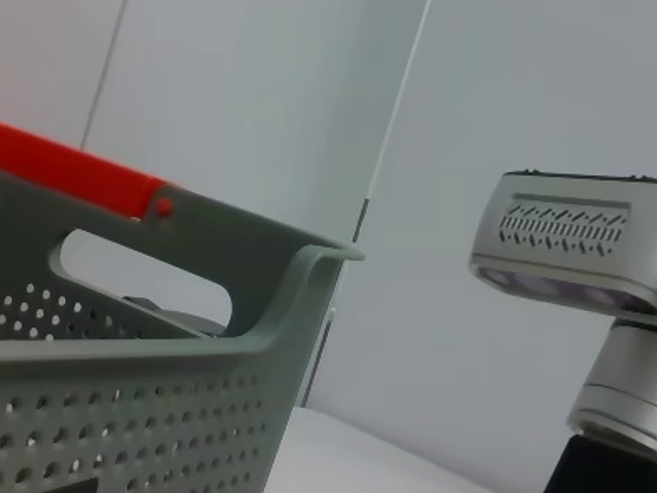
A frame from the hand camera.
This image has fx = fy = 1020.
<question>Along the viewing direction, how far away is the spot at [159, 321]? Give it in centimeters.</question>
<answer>49 cm</answer>
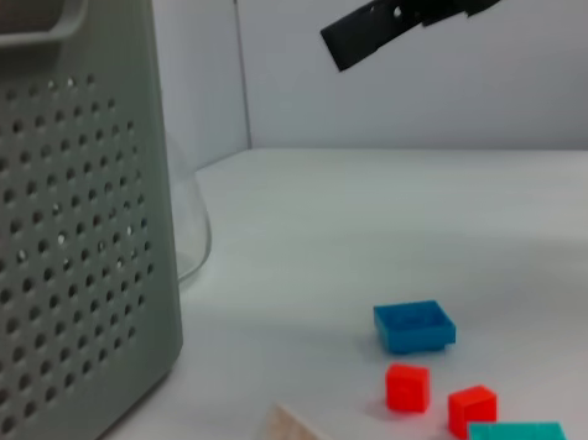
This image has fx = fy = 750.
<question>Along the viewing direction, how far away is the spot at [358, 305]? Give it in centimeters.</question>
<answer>41 cm</answer>
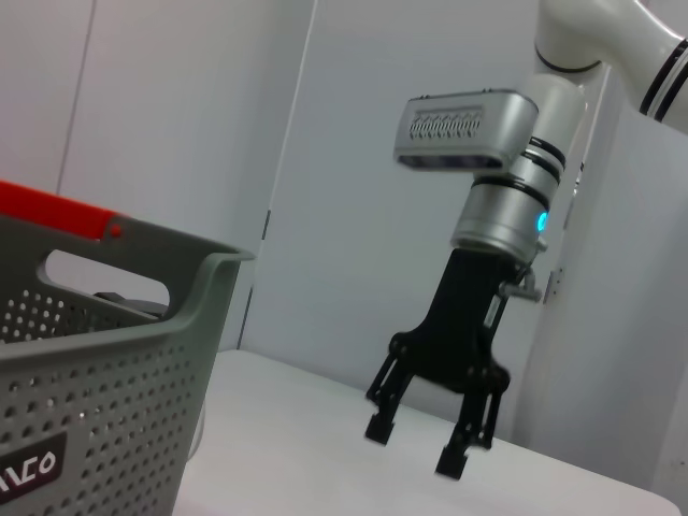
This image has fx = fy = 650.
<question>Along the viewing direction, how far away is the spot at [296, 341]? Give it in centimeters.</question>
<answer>95 cm</answer>
